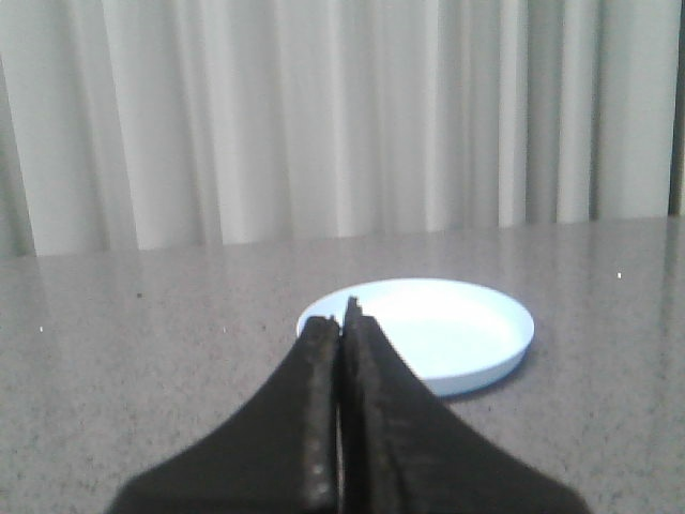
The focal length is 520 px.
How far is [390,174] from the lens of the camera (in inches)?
30.36

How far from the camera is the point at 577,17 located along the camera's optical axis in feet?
2.337

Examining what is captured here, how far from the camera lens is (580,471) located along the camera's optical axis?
269mm

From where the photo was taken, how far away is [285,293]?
55.5cm

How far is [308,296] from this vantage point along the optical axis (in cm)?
54.7

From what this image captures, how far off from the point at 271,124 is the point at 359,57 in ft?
0.507

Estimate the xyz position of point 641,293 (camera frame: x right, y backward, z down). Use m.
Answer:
(0.276, -0.489, 0.056)

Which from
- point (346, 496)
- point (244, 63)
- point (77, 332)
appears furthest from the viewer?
point (244, 63)

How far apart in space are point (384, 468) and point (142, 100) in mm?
755

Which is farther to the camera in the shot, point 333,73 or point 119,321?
point 333,73

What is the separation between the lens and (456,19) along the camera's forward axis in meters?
0.718

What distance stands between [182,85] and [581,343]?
605 millimetres

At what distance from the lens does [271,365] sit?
1.320 feet

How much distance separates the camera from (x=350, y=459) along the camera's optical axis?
95 millimetres

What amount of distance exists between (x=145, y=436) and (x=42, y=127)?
0.586 m

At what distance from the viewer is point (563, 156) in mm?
762

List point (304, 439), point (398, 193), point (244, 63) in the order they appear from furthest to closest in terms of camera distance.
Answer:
point (398, 193) > point (244, 63) > point (304, 439)

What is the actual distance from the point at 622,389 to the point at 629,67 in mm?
560

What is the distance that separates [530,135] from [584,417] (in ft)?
1.749

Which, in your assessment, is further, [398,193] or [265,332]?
[398,193]

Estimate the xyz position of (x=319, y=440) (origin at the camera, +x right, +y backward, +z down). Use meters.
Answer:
(-0.003, -0.070, 0.027)

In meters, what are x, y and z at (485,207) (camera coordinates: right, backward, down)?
(0.212, -0.786, -0.039)

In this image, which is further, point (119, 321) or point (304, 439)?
point (119, 321)
